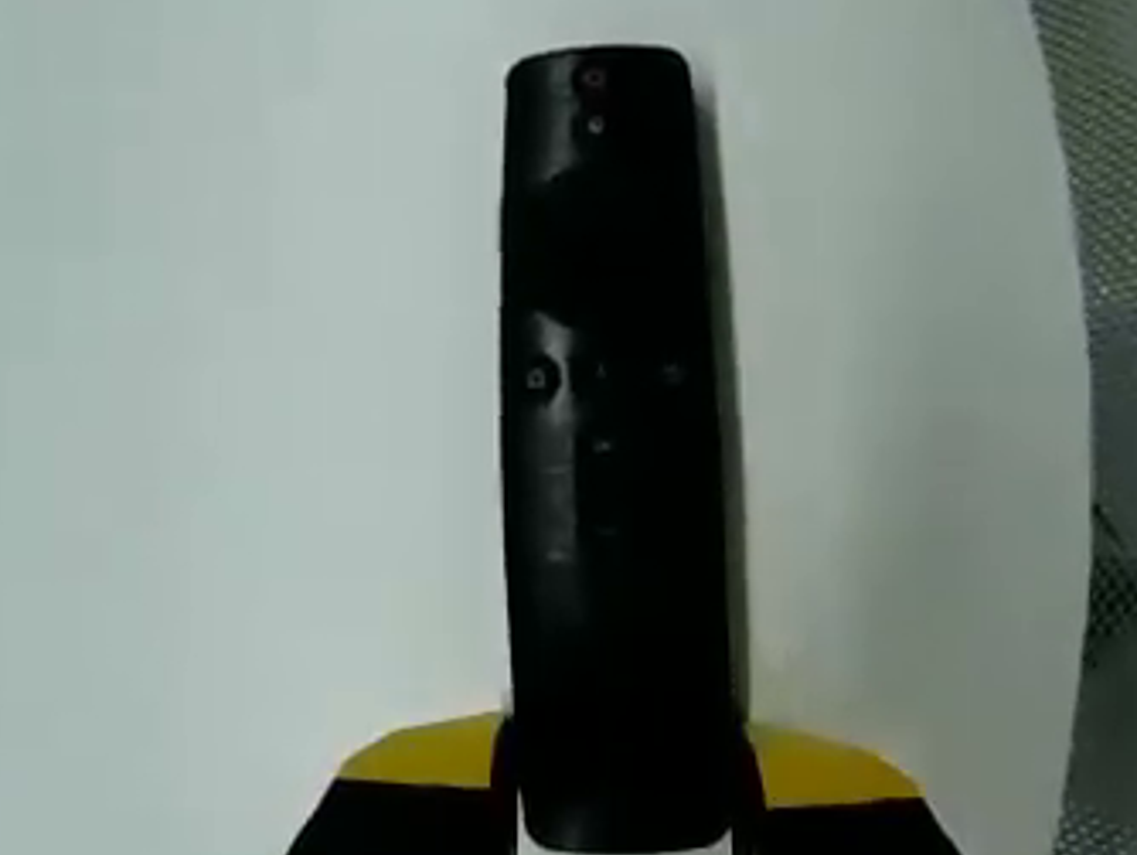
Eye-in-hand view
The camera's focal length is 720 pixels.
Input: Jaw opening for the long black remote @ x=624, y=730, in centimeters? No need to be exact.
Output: 3 cm
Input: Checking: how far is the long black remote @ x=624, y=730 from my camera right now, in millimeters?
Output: 102 mm
